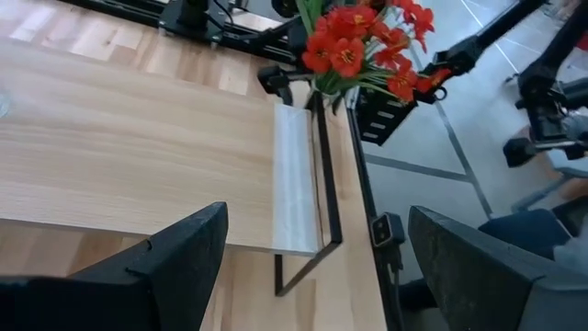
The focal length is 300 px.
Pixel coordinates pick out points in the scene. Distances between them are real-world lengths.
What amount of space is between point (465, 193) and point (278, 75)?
201.2cm

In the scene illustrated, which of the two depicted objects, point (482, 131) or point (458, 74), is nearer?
point (458, 74)

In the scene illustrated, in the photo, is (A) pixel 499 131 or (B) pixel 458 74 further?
(A) pixel 499 131

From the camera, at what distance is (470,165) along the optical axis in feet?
7.576

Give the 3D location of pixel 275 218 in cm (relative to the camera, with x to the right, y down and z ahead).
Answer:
(-2.0, 4.9, 28.8)

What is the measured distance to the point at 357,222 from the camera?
0.502 m

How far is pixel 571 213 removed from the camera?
129.7cm

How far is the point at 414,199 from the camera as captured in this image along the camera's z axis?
1878mm

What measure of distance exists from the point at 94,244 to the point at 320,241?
0.271 m

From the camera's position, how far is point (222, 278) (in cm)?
37.8

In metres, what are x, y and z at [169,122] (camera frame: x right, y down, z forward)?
(-0.132, -0.047, 0.310)

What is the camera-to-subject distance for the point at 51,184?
237mm

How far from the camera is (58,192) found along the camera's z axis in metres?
0.235

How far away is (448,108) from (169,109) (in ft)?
9.517

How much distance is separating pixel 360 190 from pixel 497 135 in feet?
9.203

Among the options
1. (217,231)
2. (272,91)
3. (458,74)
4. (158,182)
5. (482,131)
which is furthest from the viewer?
(482,131)

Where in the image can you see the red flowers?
(357,46)

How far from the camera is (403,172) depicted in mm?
2004
